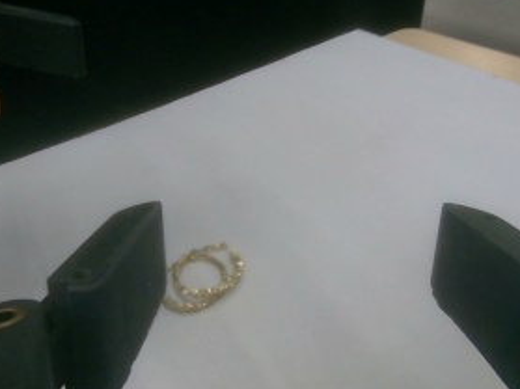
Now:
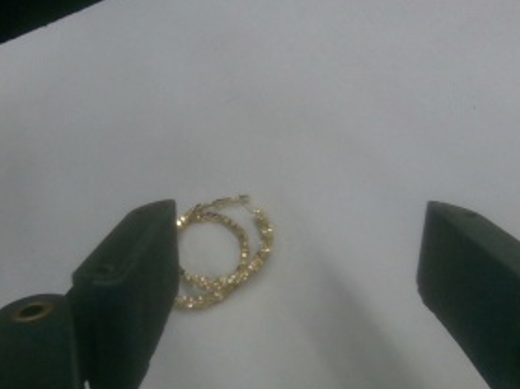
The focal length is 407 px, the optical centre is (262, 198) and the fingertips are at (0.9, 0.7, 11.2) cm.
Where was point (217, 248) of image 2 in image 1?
[205, 276]
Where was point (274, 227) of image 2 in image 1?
[244, 262]
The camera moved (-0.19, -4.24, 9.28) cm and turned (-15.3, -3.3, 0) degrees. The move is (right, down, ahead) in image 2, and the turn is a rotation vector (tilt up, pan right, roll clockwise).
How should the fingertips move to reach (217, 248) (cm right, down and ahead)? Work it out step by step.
Match in image 1: (205, 276)
Lens distortion: small
Without the rotation = (205, 276) rotated by (15.3, 3.3, 0) degrees = (230, 166)
Disparity in y = 166 − 248 = -82 px
Pixels from centre = 166 − 198 = -32 px
Depth = (focal length × move down − pixels from centre × move ahead) ÷ disparity = (407 × (-4.24) − (-32) × 9.28) ÷ (-82) = (-1725.68 − (-296.96)) ÷ (-82) = -1428.72 ÷ (-82) = 17.4 cm
Right of the camera = (x − centre x) × depth ÷ focal length = (217 − 262) × 17.4 ÷ 407 = -1.9 cm
Down from the camera = (y − centre y) × depth ÷ focal length = (248 − 198) × 17.4 ÷ 407 = 2.1 cm
From the fingertips = (right, down, depth) − fingertips = (-1.9, 2.1, 17.4) − (0.9, 0.7, 11.2) = (-2.8, 1.4, 6.2) cm
Would closing now pinch that exact spot? no
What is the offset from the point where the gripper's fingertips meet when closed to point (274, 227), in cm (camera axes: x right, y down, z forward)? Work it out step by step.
Match in image 1: (244, 262)
Lens distortion: small
Without the rotation = (244, 262) rotated by (15.3, 3.3, 0) degrees = (268, 153)
Disparity in y = 153 − 227 = -74 px
Pixels from centre = 153 − 198 = -45 px
Depth = (focal length × move down − pixels from centre × move ahead) ÷ disparity = (407 × (-4.24) − (-45) × 9.28) ÷ (-74) = (-1725.68 − (-417.6)) ÷ (-74) = -1308.08 ÷ (-74) = 17.7 cm
Right of the camera = (x − centre x) × depth ÷ focal length = (274 − 262) × 17.7 ÷ 407 = 0.5 cm
Down from the camera = (y − centre y) × depth ÷ focal length = (227 − 198) × 17.7 ÷ 407 = 1.3 cm
From the fingertips = (right, down, depth) − fingertips = (0.5, 1.3, 17.7) − (0.9, 0.7, 11.2) = (-0.4, 0.6, 6.5) cm
Would closing now pinch that exact spot? no
